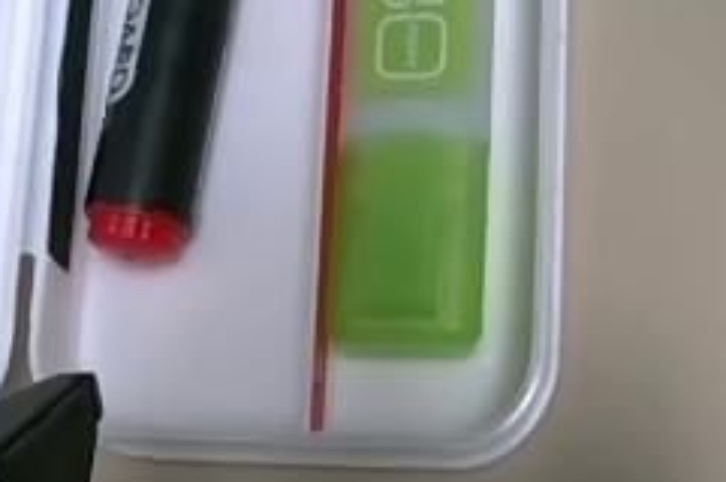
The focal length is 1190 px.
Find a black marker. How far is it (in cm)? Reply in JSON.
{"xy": [149, 164], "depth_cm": 19.4}
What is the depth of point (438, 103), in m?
0.192
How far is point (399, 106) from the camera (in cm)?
19.2
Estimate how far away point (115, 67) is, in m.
0.203
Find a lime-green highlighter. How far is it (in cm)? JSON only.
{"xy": [417, 115], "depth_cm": 19.2}
